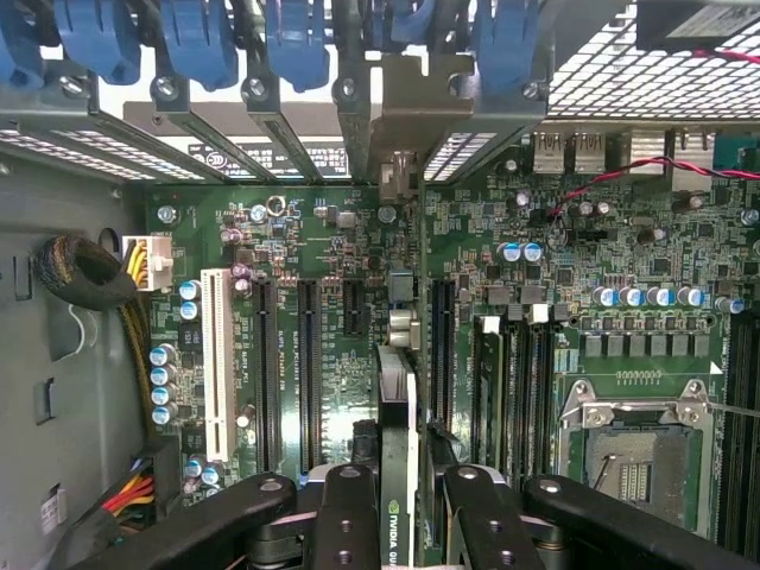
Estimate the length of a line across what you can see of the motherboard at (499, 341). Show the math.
Real span ≈ 27.5 cm
Opposite edges: (152, 319), (728, 357)
Span in pixels = √((728 − 152)² + (357 − 319)²) = 577 px
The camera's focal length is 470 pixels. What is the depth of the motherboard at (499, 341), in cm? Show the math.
Distance from the camera = focal length × real span ÷ span in pixels = 470 × 27.5 ÷ 577 = 22.4 cm
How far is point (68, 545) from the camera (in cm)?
16.1
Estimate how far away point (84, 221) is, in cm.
18.0
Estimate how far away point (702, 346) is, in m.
0.217
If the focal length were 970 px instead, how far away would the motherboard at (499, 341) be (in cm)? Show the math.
Distance from the camera = focal length × real span ÷ span in pixels = 970 × 27.5 ÷ 577 = 46.2 cm
